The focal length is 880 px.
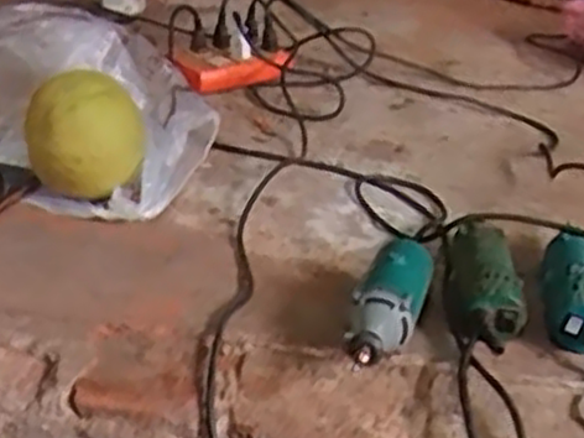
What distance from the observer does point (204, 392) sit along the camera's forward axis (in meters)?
0.645

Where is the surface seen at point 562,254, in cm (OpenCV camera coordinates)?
(25.2, 3.3, 85.4)

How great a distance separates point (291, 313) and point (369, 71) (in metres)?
0.677

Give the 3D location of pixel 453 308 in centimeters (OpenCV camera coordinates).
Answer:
(13.8, 7.7, 77.5)

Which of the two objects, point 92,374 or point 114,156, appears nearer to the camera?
point 92,374

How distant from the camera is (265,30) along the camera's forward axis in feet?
4.173

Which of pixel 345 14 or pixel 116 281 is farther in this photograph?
pixel 345 14

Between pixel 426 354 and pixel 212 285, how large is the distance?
8.04 inches

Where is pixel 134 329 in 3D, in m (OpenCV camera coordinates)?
(-0.127, 0.089, 0.699)

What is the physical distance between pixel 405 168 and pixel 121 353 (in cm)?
51.1

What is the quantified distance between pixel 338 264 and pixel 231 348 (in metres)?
0.204

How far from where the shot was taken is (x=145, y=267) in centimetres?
80.7

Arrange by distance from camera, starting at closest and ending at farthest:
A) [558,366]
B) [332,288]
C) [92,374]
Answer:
[92,374] → [558,366] → [332,288]

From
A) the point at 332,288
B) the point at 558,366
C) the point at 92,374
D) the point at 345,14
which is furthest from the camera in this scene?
the point at 345,14

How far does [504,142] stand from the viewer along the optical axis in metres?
1.269

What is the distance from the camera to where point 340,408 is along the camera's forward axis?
649 millimetres

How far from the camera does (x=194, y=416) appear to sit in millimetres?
627

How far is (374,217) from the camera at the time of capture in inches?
38.22

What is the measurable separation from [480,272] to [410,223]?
0.674 feet

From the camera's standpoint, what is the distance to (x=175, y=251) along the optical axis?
0.837m

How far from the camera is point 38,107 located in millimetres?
886

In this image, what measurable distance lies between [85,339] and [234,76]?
64.6 cm

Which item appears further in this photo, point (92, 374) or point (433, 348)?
point (433, 348)
